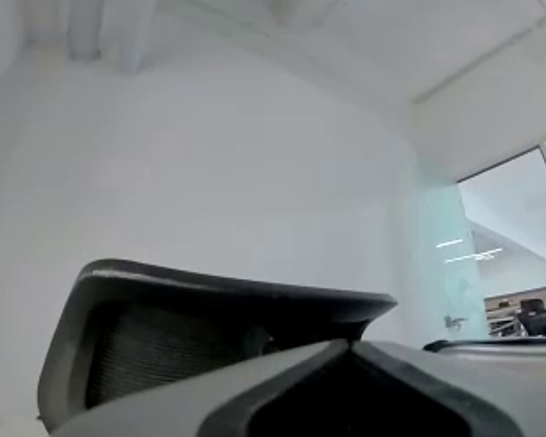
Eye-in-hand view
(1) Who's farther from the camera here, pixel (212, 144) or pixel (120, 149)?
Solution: Pixel (212, 144)
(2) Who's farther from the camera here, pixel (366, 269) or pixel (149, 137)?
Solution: Pixel (366, 269)
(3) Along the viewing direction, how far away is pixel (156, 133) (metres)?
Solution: Around 1.2 meters
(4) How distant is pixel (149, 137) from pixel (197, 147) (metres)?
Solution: Around 0.2 meters
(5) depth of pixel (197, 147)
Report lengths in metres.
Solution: Around 1.3 meters
